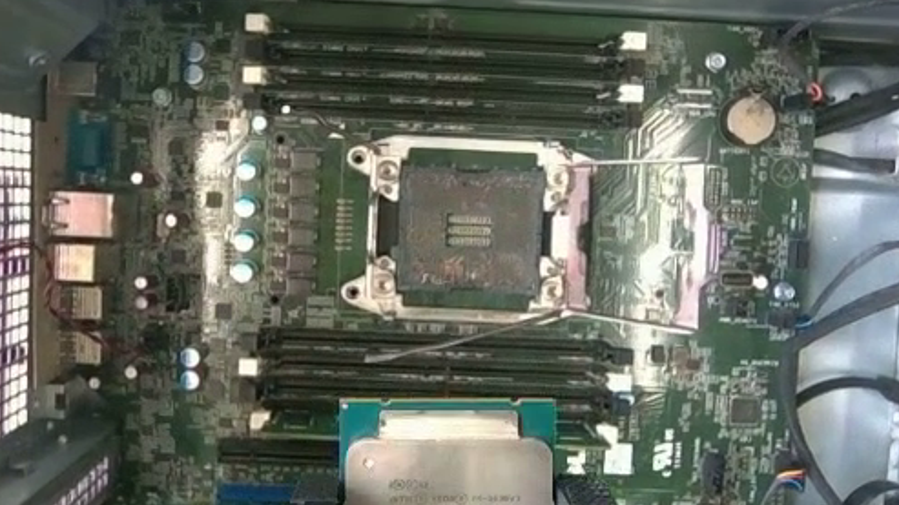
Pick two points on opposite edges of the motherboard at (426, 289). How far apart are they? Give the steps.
True size ≈ 30.6 cm
Opposite edges: (62, 288), (802, 291)
Size in pixels = √((802 − 62)² + (291 − 288)²) = 740 px
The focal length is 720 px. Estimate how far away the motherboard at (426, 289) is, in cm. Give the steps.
Depth = focal length × true size ÷ size in pixels = 720 × 30.6 ÷ 740 = 29.8 cm
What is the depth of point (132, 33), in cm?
29.8
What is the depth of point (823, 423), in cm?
32.3
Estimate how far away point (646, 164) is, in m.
0.30
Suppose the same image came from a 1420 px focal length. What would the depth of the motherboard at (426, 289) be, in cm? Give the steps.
Depth = focal length × true size ÷ size in pixels = 1420 × 30.6 ÷ 740 = 58.7 cm
